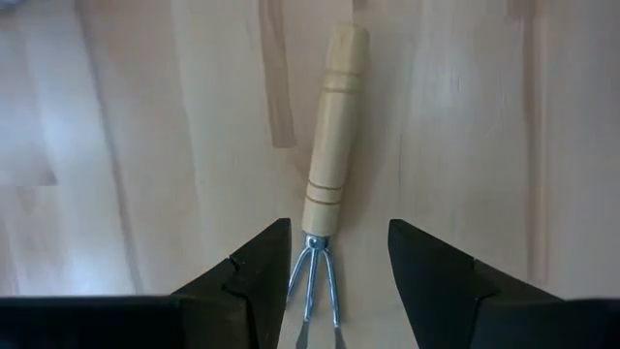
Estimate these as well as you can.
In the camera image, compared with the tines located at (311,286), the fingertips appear higher.
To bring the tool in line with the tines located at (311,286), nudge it left.
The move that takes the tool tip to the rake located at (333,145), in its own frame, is 0 cm left, 2 cm up and 4 cm forward.
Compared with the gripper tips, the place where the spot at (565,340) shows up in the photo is lower.
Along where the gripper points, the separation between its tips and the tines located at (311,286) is 4 cm.
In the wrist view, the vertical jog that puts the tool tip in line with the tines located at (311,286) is 5 cm down.
